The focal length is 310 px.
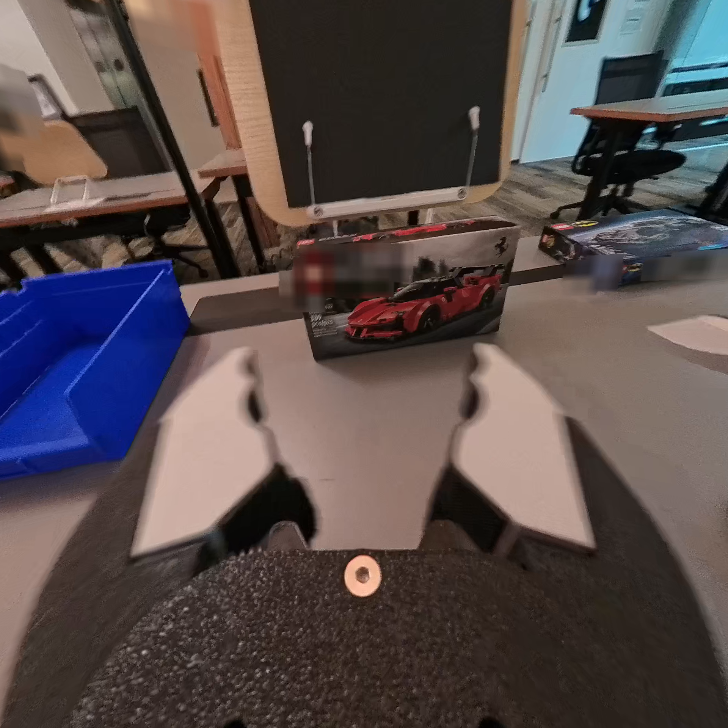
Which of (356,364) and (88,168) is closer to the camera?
(356,364)

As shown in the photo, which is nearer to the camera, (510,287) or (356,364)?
(356,364)

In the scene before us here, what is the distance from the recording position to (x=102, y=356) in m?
0.29

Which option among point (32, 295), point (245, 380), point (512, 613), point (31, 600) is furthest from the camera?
point (32, 295)

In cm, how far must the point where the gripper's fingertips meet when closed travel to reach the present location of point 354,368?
25.6

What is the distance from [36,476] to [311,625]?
1.408 feet

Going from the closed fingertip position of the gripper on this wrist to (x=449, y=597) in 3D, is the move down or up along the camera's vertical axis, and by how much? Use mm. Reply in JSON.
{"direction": "down", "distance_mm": 45}

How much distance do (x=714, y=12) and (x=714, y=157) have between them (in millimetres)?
1445

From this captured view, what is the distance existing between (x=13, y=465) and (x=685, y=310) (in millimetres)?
809

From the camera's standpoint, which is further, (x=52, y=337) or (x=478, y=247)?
(x=52, y=337)

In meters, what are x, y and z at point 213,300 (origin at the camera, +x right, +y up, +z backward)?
(-0.282, 0.119, -0.571)

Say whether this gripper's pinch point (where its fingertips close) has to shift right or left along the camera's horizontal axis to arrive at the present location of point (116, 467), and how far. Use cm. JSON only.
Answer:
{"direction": "left", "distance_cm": 25.4}

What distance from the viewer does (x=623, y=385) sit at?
343mm

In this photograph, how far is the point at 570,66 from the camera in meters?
3.76

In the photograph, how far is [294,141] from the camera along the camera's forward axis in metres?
0.36

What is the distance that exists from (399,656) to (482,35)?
0.53m

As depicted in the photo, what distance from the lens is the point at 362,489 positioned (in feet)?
0.91

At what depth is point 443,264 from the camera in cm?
35.8

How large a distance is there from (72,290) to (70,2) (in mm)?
5530

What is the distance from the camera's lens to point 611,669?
0.132 feet

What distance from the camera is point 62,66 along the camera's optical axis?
316.9 cm

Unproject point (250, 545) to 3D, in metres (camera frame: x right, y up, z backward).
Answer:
(-0.026, -0.042, -0.070)

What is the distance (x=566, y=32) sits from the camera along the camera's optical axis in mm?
3542

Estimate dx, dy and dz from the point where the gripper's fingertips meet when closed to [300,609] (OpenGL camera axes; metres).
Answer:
(-0.010, -0.046, 0.098)

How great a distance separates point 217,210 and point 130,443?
1.85 metres

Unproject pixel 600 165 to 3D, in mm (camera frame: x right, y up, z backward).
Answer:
(1546, 1299, -1995)

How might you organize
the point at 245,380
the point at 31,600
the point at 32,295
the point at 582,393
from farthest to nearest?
1. the point at 32,295
2. the point at 582,393
3. the point at 31,600
4. the point at 245,380
